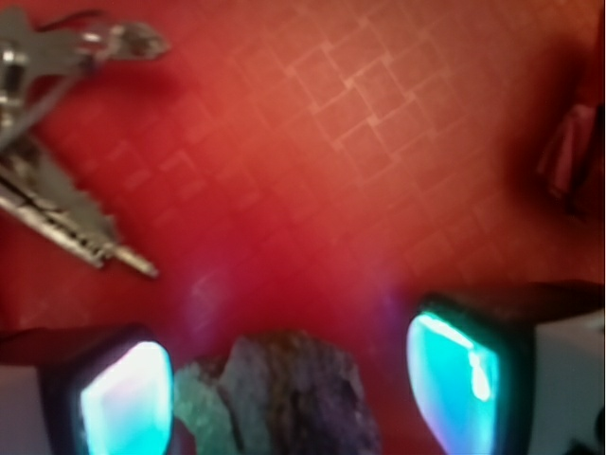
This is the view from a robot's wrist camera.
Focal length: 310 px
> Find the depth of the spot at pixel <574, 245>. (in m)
0.066 m.
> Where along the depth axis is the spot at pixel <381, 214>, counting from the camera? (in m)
0.066 m.
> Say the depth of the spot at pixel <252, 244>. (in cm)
6.7 cm.
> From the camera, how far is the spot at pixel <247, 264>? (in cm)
6.8 cm.
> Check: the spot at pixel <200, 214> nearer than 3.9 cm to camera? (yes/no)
No.
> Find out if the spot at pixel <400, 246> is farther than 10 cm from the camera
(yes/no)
No.
